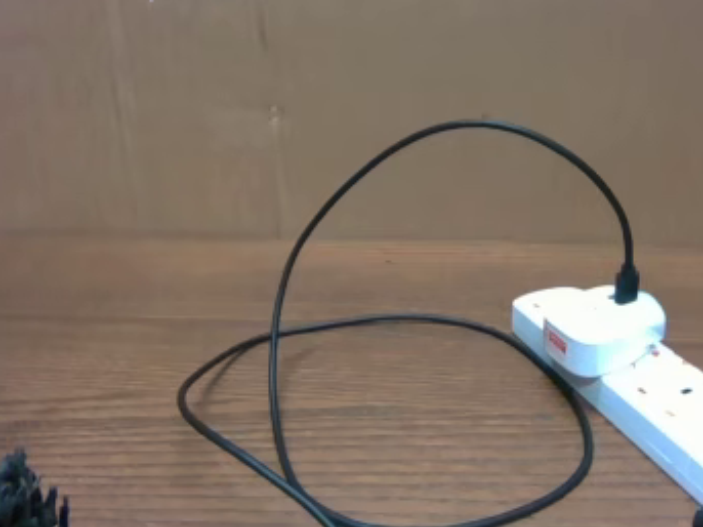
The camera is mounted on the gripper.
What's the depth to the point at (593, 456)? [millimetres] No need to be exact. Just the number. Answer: 354
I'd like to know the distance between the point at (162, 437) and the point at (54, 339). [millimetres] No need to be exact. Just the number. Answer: 162
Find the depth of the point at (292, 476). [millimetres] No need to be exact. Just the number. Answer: 354
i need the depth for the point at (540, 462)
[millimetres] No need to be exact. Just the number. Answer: 355
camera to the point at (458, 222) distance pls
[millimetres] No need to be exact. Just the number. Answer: 616
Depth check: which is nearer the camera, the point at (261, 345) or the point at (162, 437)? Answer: point at (162, 437)
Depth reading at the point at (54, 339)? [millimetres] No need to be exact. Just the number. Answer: 506
